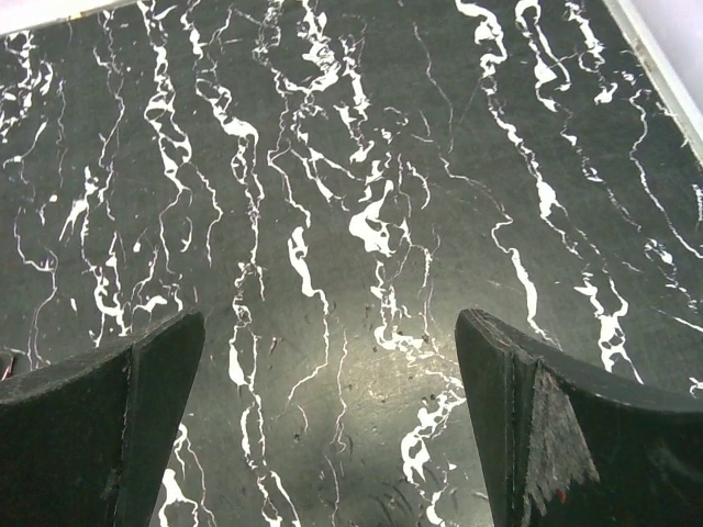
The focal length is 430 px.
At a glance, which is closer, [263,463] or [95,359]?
[95,359]

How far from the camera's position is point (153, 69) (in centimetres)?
37.6

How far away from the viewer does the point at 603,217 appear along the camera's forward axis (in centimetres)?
29.2

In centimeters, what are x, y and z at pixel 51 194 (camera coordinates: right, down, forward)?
(-24.1, -5.8, 34.2)

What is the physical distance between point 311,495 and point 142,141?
297 mm

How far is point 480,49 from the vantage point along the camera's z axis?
0.349m

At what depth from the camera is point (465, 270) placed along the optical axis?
0.289 meters

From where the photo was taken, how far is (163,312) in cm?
30.0

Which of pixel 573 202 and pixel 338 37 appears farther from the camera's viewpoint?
pixel 338 37

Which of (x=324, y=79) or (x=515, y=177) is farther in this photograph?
(x=324, y=79)

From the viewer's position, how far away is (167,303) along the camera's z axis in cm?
30.2

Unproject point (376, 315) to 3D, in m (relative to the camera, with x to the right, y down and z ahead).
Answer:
(0.016, 0.032, 0.285)

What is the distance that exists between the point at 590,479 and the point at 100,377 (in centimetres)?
9.6

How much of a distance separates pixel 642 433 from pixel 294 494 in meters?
0.237

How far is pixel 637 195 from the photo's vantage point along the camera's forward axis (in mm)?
295

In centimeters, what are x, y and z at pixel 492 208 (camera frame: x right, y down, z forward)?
(9.8, -4.2, 30.2)

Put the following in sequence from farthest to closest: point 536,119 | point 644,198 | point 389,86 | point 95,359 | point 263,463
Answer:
point 389,86 → point 536,119 → point 644,198 → point 263,463 → point 95,359

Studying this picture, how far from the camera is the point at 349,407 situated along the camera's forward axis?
26.8 cm

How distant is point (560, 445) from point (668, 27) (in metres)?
0.410

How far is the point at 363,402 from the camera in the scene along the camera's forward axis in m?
0.268

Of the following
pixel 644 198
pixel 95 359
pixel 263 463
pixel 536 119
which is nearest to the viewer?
pixel 95 359

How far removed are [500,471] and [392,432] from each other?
163mm

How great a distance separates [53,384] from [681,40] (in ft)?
1.496
